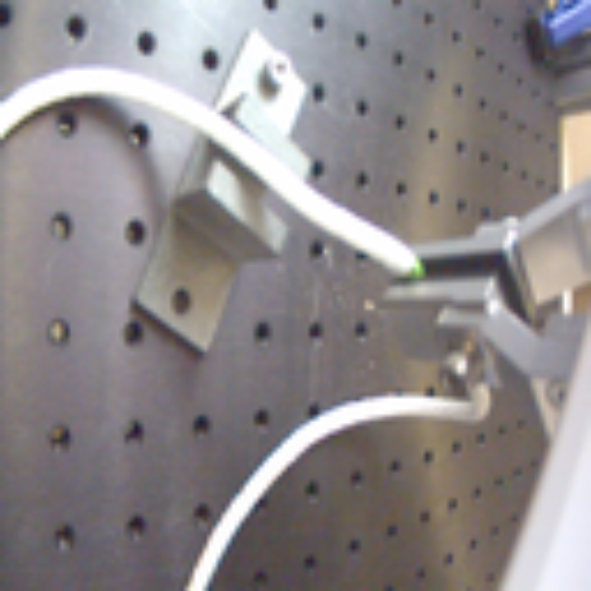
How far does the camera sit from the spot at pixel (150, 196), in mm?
157 mm.

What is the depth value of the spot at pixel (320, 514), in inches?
7.9 in or so.

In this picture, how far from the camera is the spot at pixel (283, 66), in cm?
Looks like 17.8 cm.

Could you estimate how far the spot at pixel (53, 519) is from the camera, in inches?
Estimated at 5.4 in.

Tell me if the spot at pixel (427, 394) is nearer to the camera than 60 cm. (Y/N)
Y

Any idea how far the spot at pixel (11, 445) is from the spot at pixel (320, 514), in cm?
I get 12.6 cm.

